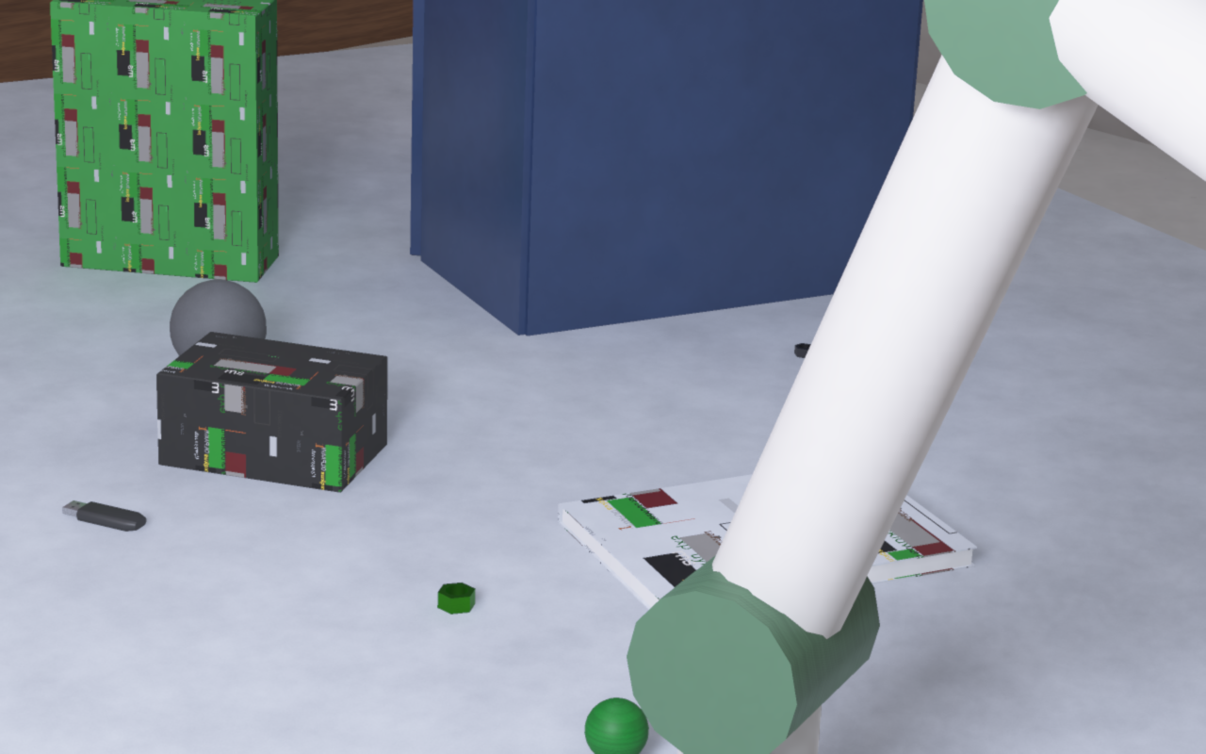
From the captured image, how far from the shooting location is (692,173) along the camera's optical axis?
6.234ft

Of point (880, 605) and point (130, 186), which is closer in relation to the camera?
point (880, 605)

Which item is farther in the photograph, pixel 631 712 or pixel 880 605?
pixel 880 605

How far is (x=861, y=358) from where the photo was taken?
1056 millimetres

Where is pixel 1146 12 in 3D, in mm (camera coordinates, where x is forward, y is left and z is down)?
(921, -195, -131)

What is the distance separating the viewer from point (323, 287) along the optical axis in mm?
1965

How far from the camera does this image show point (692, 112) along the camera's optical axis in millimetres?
1882

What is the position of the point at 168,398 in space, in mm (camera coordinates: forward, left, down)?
(1616, 274, 13)

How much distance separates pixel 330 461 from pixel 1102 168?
369.9cm

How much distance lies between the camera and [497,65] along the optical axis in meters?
1.853

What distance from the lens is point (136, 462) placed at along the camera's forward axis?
1638mm

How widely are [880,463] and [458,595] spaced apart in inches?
17.64

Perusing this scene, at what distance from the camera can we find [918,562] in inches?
59.98

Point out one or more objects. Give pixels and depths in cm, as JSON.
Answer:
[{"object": "plug", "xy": [105, 516], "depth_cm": 154.2}, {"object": "nut", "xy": [456, 598], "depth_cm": 145.1}]

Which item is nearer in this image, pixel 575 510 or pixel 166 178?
pixel 575 510

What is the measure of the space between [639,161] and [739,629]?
31.92 inches

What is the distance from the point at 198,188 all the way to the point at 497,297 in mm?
247

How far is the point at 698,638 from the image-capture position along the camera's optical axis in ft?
3.683
